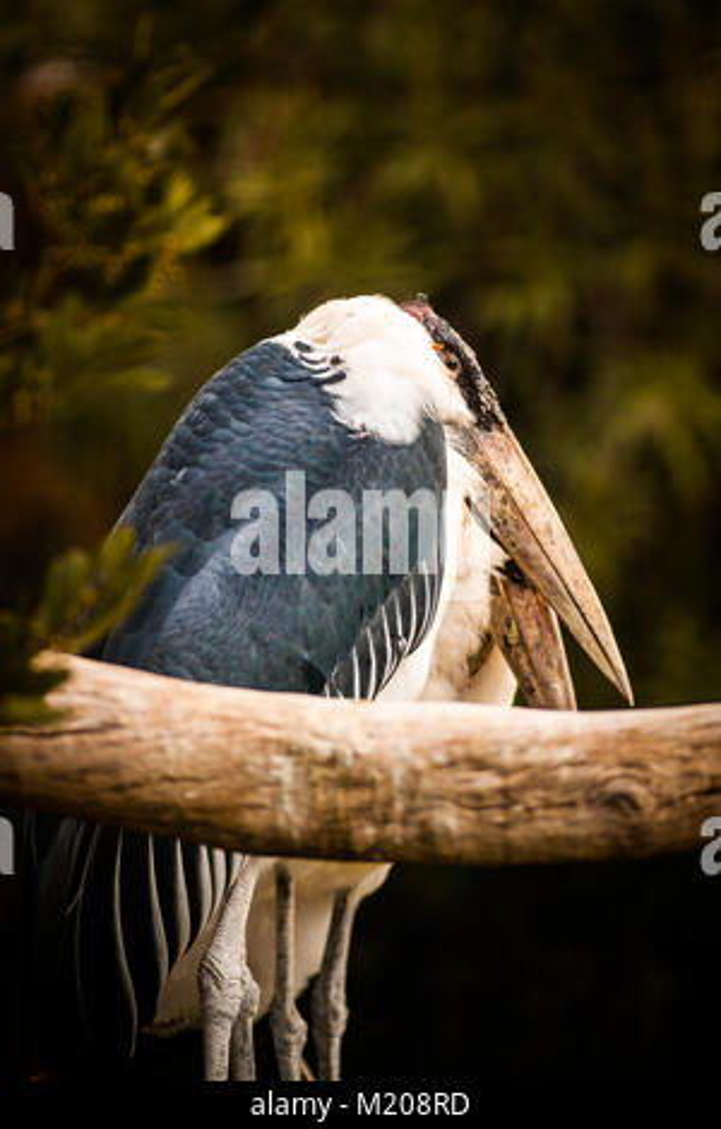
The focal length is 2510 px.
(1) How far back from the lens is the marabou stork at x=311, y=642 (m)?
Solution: about 2.211 meters
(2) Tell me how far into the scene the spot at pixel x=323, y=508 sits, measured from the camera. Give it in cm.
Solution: about 223.1 centimeters
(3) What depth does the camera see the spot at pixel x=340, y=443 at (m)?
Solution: about 2.263 meters
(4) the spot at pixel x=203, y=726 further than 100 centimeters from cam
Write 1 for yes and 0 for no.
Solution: 1
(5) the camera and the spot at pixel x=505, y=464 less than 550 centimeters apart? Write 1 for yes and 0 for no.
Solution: 1
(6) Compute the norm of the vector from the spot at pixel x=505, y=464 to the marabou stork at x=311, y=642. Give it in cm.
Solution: about 29.9 centimeters
